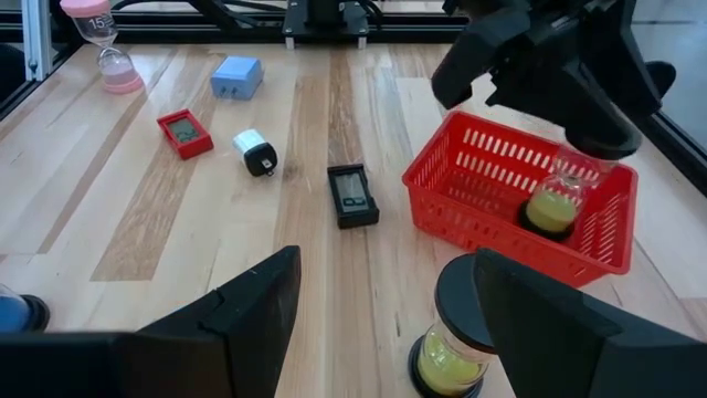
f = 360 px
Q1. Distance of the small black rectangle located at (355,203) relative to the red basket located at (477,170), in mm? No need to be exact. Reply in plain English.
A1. Straight-line distance, the red basket located at (477,170) to the small black rectangle located at (355,203): 127 millimeters.

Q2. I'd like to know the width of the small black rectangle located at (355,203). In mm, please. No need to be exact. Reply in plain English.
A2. The small black rectangle located at (355,203) measures 32 millimeters across.

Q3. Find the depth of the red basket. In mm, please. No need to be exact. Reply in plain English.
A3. Relative to the camera, the red basket sits at a depth of 345 millimeters.

